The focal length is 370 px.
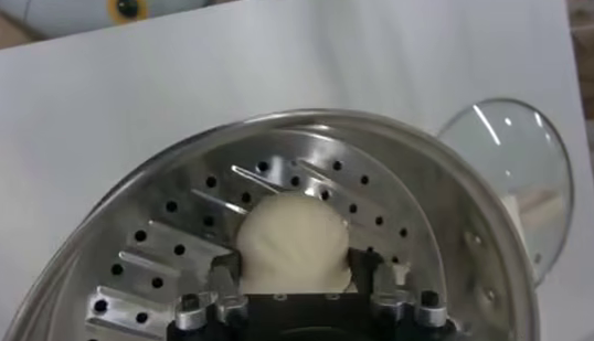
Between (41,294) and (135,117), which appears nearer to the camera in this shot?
(41,294)

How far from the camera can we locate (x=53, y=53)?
0.32 metres

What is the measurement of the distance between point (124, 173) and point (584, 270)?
697 millimetres

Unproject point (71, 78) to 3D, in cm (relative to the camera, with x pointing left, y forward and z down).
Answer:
(20.7, 32.3, -8.4)

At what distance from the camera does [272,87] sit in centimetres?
39.4

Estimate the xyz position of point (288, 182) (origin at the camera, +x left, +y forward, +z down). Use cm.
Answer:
(0.6, 24.5, 0.8)

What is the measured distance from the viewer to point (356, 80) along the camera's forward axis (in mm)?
432

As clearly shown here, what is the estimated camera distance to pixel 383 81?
1.462 feet

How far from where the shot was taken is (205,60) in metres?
0.37

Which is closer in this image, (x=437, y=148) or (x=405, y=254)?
(x=437, y=148)

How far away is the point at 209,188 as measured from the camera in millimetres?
224

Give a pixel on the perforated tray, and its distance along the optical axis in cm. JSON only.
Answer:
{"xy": [157, 244], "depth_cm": 21.3}

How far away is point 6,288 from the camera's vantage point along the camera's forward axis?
0.31 metres

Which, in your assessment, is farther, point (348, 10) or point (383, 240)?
point (348, 10)

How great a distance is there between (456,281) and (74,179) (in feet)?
1.12

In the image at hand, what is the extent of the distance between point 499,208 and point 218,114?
26.6cm

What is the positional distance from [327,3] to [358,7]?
0.04 metres

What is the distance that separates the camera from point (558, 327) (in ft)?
1.91
